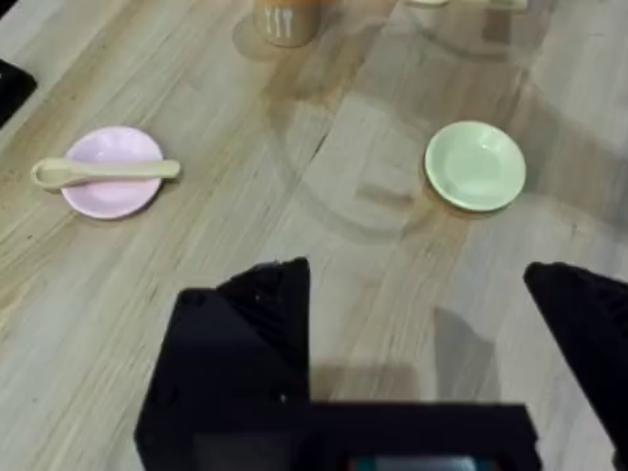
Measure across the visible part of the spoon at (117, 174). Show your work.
True span ≈ 11.2 cm
Opposite edges: (32, 174), (179, 174)
Apparent span = 179 - 32 = 147 px
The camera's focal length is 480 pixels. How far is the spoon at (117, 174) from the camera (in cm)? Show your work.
Distance from the camera = focal length · true span / apparent span = 480 · 11.2 / 147 = 36.6 cm
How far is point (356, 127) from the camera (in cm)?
40.0
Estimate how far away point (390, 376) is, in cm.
33.0
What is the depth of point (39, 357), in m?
0.328
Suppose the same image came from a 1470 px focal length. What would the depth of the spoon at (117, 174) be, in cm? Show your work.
Distance from the camera = focal length · true span / apparent span = 1470 · 11.2 / 147 = 112.0 cm
